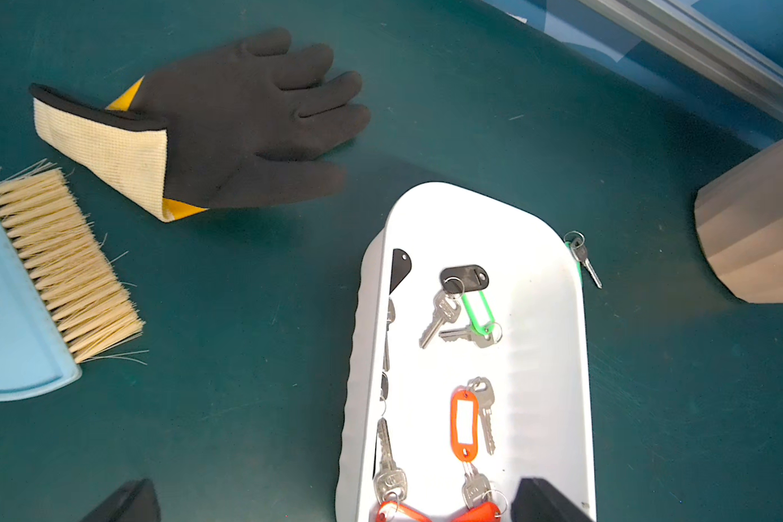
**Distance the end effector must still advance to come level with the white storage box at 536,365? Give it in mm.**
around 159 mm

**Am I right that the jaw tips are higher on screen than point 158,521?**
yes

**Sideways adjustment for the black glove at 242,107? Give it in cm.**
left by 6.3 cm

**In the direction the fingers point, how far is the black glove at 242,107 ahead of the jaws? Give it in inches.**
around 8.3 in

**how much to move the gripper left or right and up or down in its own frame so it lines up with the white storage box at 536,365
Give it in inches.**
right by 5.9 in, down by 4.1 in

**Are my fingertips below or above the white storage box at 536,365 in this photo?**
below

